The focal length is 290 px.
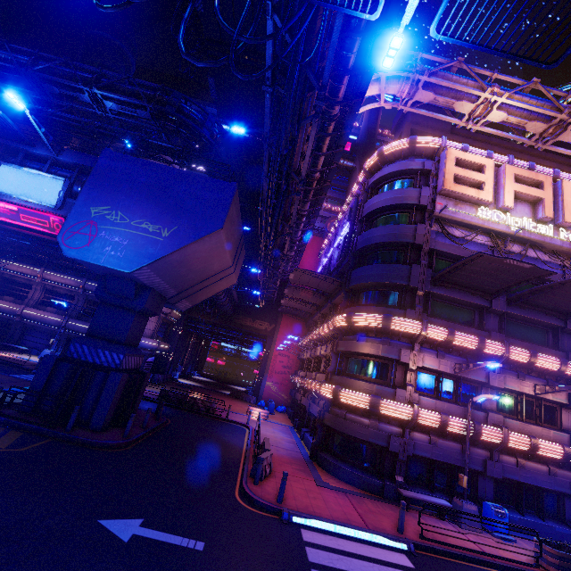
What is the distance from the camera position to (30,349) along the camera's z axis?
3120cm

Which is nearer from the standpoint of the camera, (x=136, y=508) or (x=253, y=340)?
(x=136, y=508)

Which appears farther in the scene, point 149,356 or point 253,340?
point 253,340

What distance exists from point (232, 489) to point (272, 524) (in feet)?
8.31

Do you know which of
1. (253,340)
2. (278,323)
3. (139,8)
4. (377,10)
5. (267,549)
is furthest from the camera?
(139,8)

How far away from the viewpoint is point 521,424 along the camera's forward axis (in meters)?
16.3

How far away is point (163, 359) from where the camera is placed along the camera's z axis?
131ft

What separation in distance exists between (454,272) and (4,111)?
48.0 metres

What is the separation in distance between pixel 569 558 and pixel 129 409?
2045cm

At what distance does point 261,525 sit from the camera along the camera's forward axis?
9.57 metres

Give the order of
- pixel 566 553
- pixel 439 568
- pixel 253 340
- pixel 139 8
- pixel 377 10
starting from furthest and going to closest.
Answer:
pixel 139 8 → pixel 253 340 → pixel 566 553 → pixel 439 568 → pixel 377 10

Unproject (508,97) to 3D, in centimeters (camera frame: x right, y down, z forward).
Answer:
(1403, -1179, 1792)

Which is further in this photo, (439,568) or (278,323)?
(278,323)

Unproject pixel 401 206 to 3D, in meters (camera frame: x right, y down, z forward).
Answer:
(8.26, -5.60, 20.27)

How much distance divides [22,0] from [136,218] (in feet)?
187

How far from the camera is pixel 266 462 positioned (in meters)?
13.4

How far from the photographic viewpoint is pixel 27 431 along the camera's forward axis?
12.1 m

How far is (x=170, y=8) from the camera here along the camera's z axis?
53719 millimetres

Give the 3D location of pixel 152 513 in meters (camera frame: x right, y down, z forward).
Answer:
(-4.04, 6.91, 8.65)

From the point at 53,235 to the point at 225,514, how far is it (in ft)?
50.5

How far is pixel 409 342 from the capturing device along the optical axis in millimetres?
17203

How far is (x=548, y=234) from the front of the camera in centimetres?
1862

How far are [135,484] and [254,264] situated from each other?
33.9m
